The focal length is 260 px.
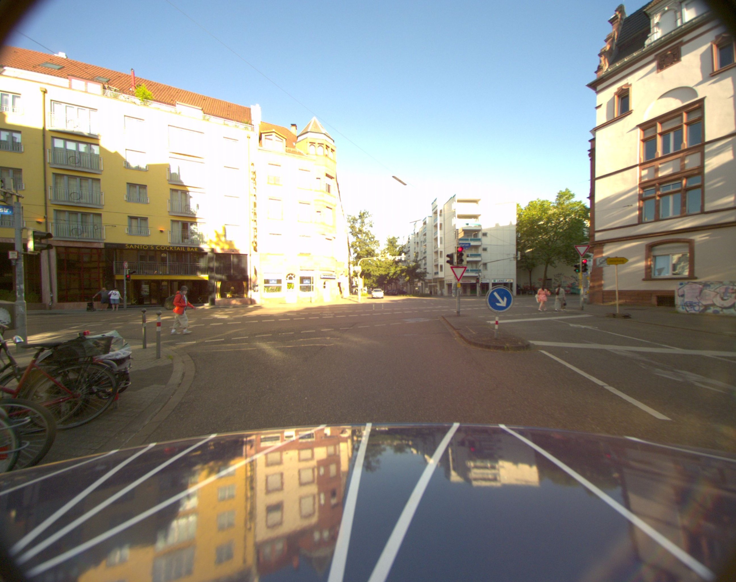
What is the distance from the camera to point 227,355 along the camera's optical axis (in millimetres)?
6584

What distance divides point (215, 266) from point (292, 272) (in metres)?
6.92

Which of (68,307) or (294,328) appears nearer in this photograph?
(294,328)

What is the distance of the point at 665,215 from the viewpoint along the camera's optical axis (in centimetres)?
2005

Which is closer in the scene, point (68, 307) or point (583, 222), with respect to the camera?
point (68, 307)

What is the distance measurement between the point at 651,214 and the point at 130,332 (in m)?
34.9

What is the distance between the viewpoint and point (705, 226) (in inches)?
593

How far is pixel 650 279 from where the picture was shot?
17.2 metres

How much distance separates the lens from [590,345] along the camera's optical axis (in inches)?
277

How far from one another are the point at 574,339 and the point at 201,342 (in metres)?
11.6

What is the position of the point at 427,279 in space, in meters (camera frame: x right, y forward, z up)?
(14.63, 65.17, 3.54)

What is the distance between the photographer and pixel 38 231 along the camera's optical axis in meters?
19.1

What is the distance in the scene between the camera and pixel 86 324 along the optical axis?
40.2 feet

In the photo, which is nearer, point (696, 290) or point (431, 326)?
point (431, 326)

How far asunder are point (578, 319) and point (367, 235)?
5450 cm

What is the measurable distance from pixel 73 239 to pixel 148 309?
7.12 meters

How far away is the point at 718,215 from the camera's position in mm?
14711

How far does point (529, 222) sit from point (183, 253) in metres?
52.1

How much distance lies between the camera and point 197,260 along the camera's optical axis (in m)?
23.8

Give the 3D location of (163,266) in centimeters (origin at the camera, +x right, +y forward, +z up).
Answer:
(-1756, 2200, 231)

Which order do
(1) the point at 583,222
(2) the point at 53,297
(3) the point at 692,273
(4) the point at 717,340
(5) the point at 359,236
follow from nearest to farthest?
(4) the point at 717,340
(3) the point at 692,273
(2) the point at 53,297
(1) the point at 583,222
(5) the point at 359,236

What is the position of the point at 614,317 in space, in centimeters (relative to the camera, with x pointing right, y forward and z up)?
(1212, 1278, -117)

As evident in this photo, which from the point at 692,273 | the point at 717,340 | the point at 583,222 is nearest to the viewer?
the point at 717,340
